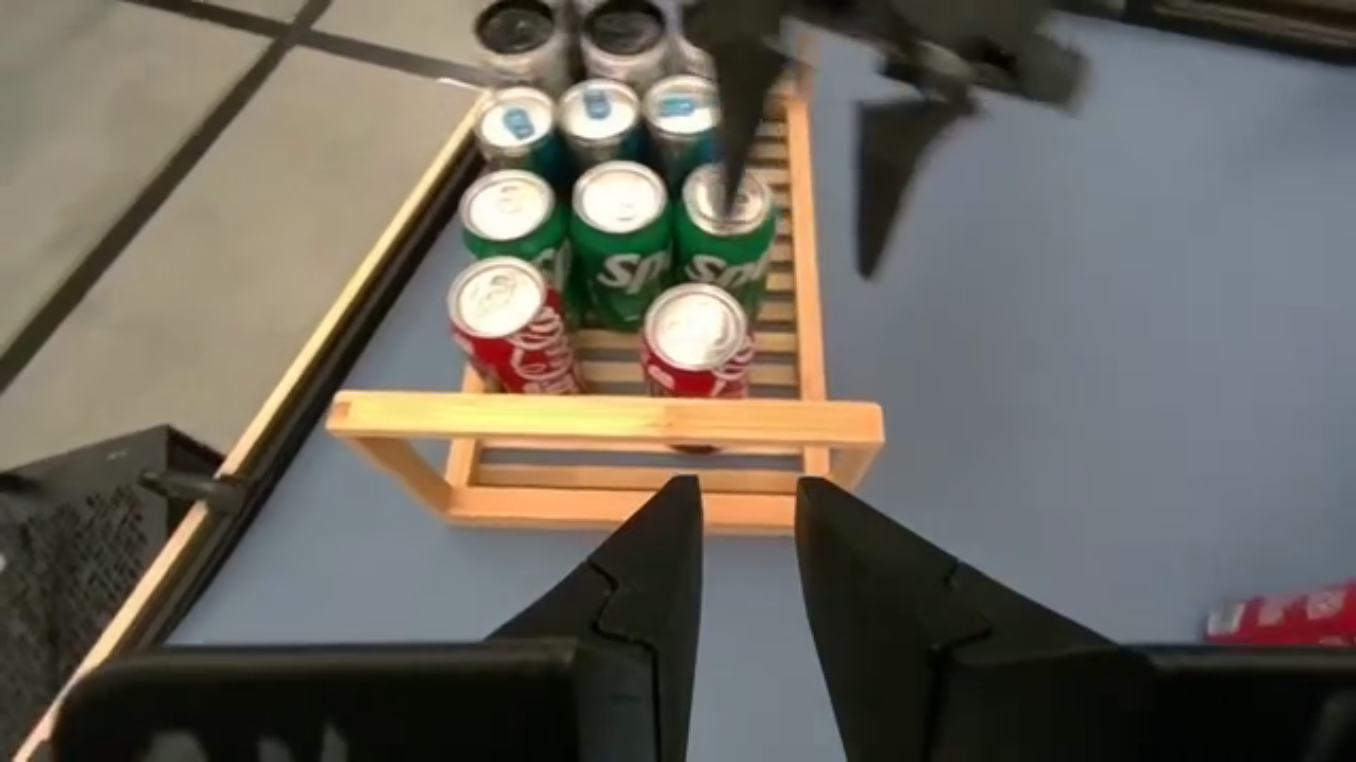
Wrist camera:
<question>How wide should I open the fingers to get around the green can @ column 619, row 223 (cm)?</question>
<answer>5.9</answer>
<question>Using depth, how far is the green can @ column 619, row 223 from the red Coca-Cola can @ column 505, row 310 (cm)?</question>
<answer>8.6</answer>
